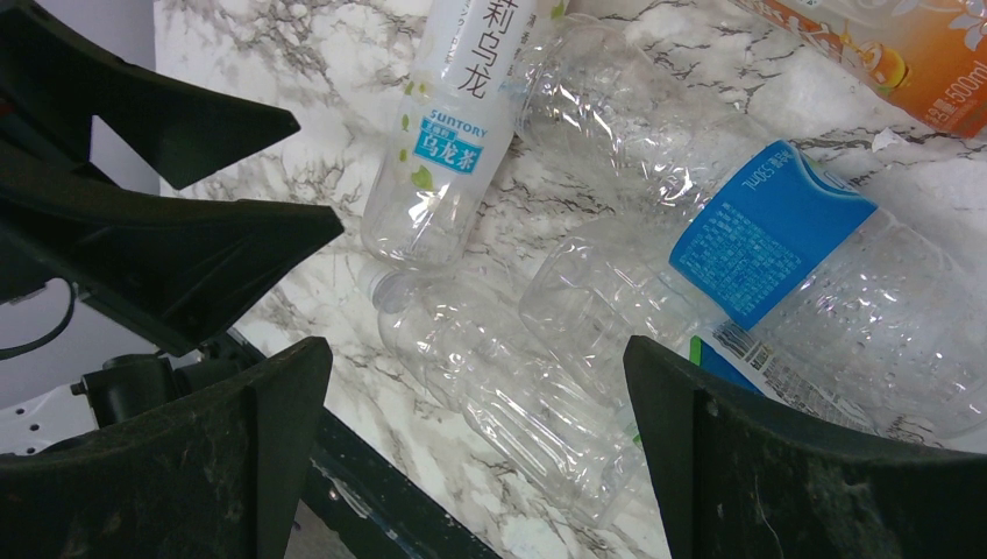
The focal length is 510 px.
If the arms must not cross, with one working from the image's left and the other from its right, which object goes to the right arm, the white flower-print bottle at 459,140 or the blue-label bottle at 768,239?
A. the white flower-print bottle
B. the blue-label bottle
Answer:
B
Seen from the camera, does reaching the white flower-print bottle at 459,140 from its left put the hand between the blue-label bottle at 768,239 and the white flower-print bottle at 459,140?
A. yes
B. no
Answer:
B
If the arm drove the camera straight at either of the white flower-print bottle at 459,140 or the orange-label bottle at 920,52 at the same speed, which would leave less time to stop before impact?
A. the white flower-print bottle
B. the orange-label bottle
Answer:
B
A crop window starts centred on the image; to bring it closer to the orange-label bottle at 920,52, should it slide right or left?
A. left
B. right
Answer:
B
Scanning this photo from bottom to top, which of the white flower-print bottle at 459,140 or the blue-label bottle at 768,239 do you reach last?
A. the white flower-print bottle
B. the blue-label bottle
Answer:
A
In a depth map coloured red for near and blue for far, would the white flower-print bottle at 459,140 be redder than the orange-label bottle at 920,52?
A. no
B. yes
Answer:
A
